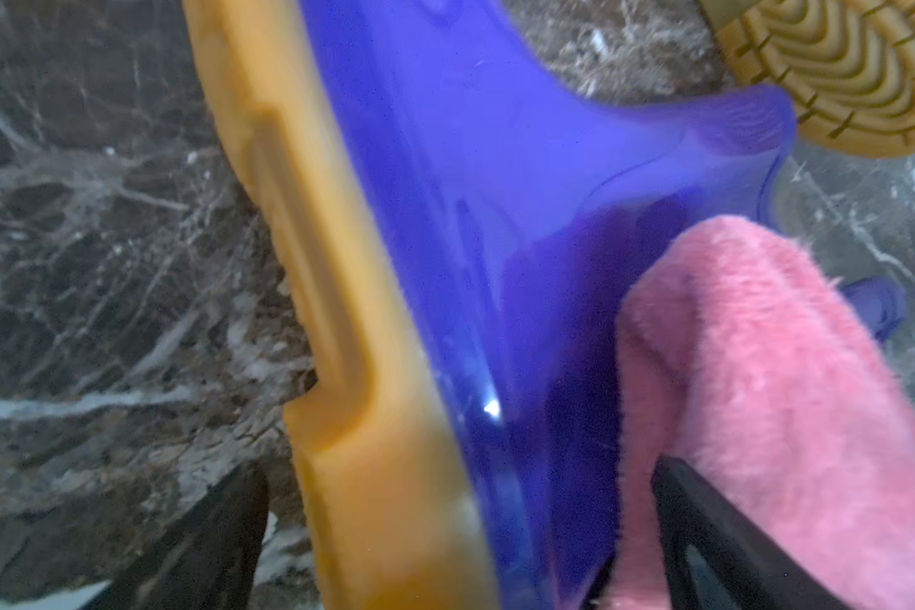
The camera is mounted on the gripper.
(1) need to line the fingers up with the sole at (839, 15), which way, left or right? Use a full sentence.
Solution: Compared with the jaws, the sole at (839, 15) is off to the right.
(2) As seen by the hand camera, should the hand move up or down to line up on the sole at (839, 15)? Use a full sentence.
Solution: Judging by the wrist camera, the tool tip reaches alignment with the sole at (839, 15) by moving up.
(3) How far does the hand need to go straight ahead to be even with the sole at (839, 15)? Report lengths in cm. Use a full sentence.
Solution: Depth-wise, along the approach, the sole at (839, 15) lies in front of the fingers by 18.0 cm.
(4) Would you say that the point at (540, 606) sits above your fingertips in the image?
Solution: No.
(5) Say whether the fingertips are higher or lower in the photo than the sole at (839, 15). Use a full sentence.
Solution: In the photo, the fingertips appear lower than the sole at (839, 15).
